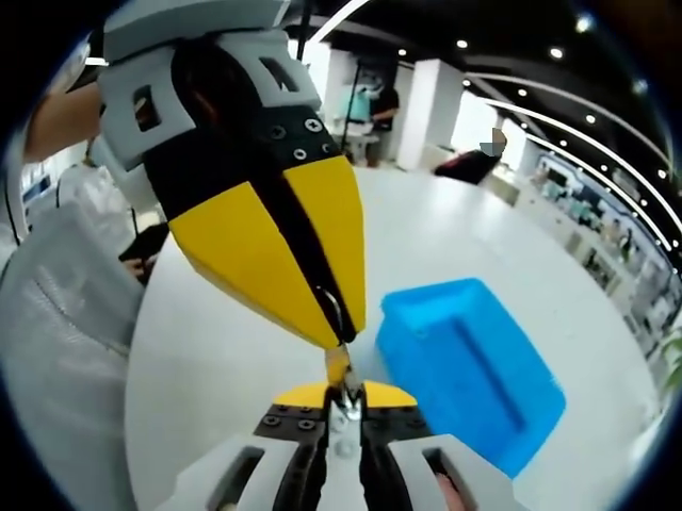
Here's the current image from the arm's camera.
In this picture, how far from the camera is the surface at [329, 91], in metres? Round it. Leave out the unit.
2.79
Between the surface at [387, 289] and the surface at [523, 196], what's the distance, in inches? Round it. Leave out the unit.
107
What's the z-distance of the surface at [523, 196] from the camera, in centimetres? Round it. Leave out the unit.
187
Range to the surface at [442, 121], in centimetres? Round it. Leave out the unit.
300
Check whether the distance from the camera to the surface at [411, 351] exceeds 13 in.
No.
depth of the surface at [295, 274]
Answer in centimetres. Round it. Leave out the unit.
5
